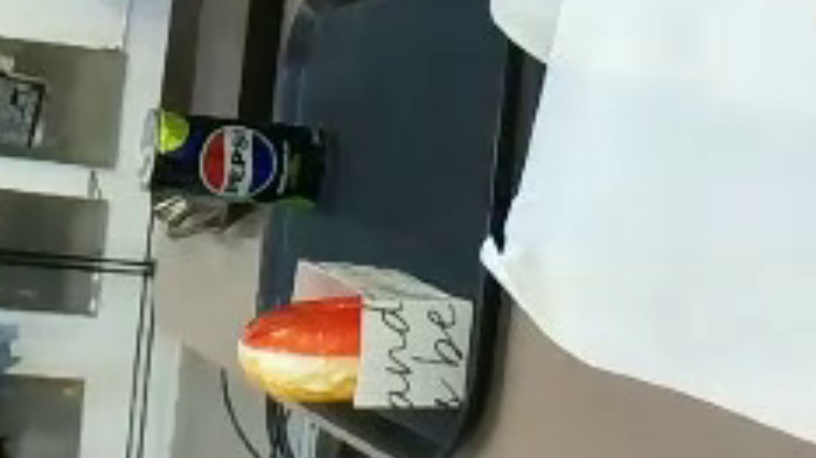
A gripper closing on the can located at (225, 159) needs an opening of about 0.052m.
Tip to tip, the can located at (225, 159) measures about 0.109m.
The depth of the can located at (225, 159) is 0.772m.
